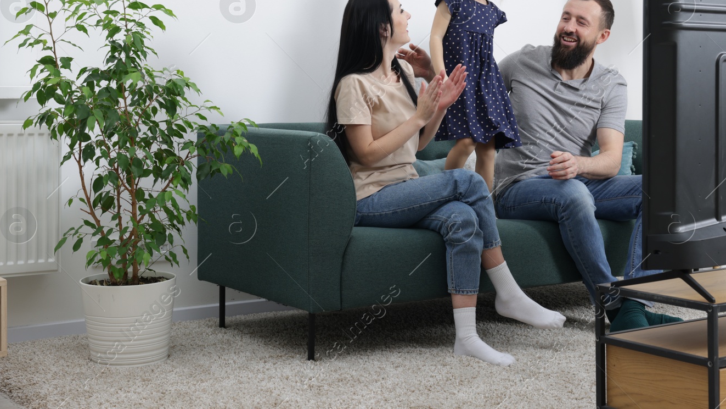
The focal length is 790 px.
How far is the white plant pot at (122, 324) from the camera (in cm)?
225.8
